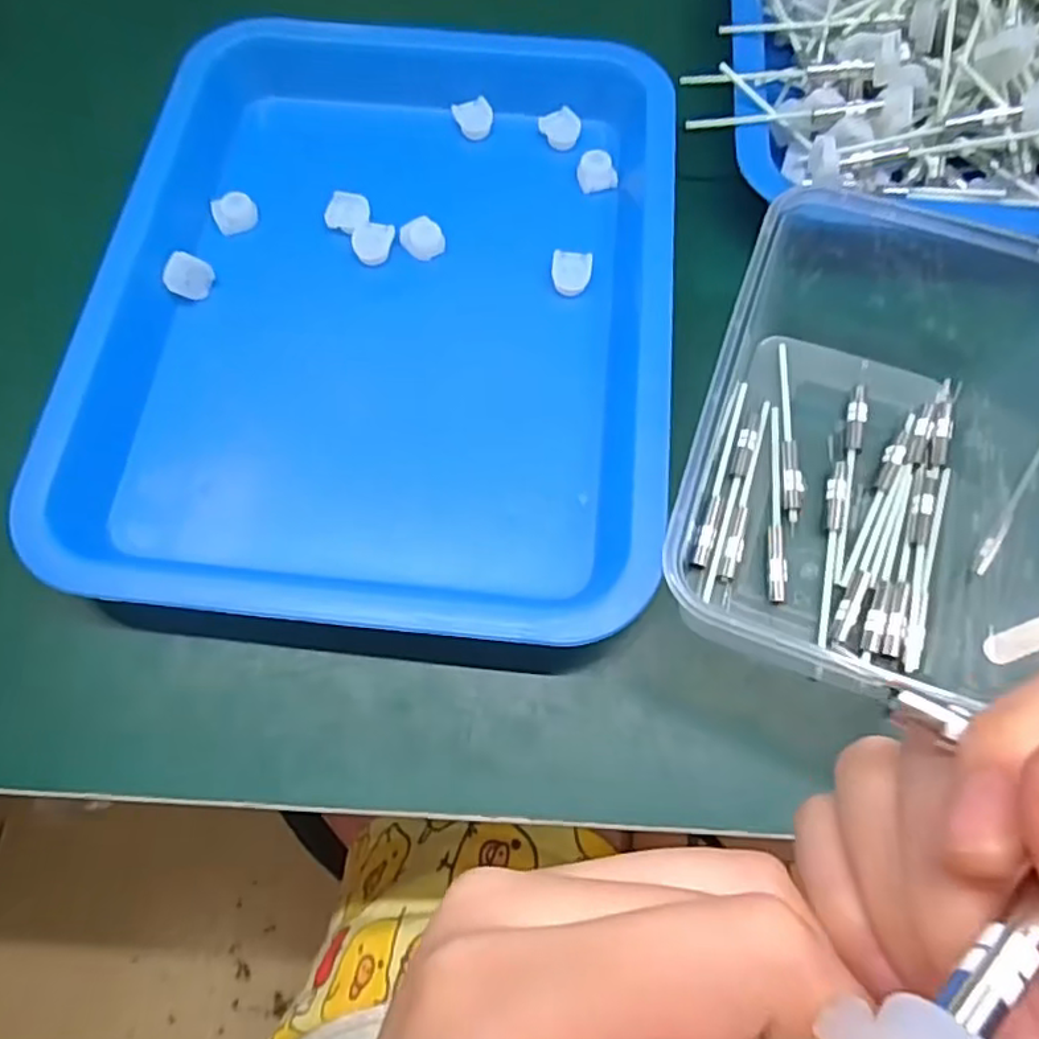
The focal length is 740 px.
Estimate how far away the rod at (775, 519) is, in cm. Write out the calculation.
Edge pixels: (777, 406), (777, 605)
Physical span ≈ 7.4 cm
Apparent span = 605 - 406 = 199 px
Depth = focal length × physical span / apparent span = 740 × 7.4 / 199 = 27.5 cm
